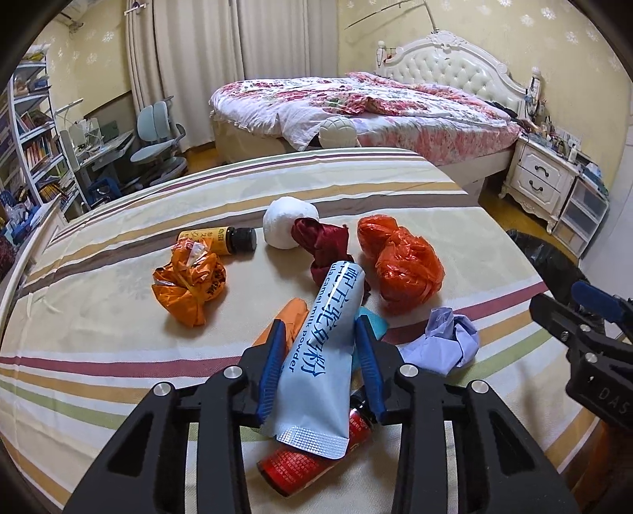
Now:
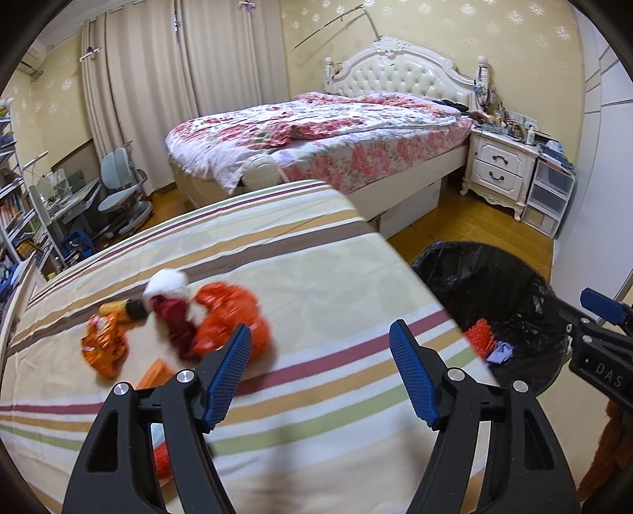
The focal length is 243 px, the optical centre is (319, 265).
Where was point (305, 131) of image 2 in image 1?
[378, 105]
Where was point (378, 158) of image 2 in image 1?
[438, 146]
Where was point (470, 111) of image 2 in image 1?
[518, 118]
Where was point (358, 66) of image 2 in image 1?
[412, 54]
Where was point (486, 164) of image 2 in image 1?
[528, 173]
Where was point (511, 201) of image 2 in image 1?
[546, 213]
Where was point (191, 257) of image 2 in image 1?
[301, 194]
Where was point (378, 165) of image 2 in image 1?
[438, 152]
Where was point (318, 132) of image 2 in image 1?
[389, 109]
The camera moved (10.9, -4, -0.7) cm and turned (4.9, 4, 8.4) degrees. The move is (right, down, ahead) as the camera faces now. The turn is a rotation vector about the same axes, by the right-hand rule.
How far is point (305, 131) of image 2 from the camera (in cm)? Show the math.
Same point in image 1: (378, 105)
Lens distortion: too large to triangulate
Depth ≈ 66.6 cm
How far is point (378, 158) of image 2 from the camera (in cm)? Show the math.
Same point in image 1: (438, 146)
Lens distortion: too large to triangulate
Depth ≈ 82.6 cm
